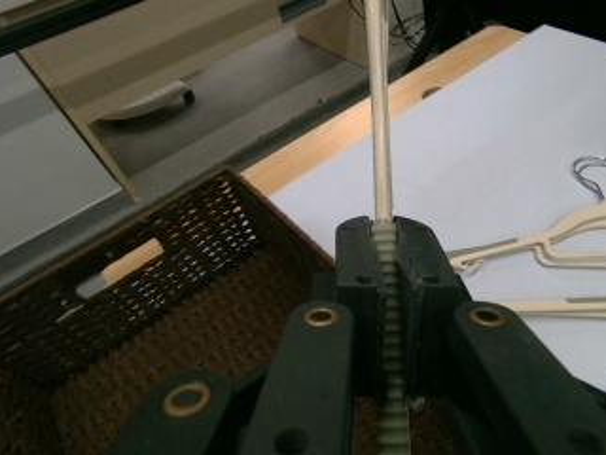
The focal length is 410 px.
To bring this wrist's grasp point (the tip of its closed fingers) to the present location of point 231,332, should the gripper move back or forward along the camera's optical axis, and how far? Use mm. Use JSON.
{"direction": "forward", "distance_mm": 298}

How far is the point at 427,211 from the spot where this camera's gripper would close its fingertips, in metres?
0.376

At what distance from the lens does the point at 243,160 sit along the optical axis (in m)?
1.595

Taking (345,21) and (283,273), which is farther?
(345,21)

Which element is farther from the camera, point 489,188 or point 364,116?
point 364,116

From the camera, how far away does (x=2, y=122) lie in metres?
1.218

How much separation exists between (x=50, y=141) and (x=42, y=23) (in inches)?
19.37

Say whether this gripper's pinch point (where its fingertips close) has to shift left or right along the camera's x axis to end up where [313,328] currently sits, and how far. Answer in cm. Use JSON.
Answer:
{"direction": "left", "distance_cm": 1.8}

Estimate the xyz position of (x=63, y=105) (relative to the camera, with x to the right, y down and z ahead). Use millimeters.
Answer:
(-718, -369, 1302)

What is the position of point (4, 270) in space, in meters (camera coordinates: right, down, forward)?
(-0.980, 0.141, 1.443)

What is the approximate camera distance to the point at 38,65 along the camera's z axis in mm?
1229

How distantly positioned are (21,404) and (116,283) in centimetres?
11.8

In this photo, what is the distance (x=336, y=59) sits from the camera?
1947 millimetres

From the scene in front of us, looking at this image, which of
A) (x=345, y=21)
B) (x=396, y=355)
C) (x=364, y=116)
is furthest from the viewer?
(x=345, y=21)

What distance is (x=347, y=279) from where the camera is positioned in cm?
8.1

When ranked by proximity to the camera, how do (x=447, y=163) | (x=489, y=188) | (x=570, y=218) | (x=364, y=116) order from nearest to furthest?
(x=570, y=218), (x=489, y=188), (x=447, y=163), (x=364, y=116)

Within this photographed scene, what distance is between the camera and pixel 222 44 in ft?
4.827

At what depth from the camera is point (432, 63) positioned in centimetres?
70.1

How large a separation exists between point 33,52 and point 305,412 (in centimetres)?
146.9

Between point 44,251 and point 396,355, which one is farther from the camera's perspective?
point 44,251

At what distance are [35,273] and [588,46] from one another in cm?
166.3

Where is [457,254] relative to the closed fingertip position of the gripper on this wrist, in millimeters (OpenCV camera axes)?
(141, 21, 302)

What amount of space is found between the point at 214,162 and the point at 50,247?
0.632m

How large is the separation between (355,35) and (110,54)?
3.269 ft

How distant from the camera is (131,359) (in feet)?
1.372

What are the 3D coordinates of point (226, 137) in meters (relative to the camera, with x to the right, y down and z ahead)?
(-0.308, -0.368, 1.716)

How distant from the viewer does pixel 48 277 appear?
0.357m
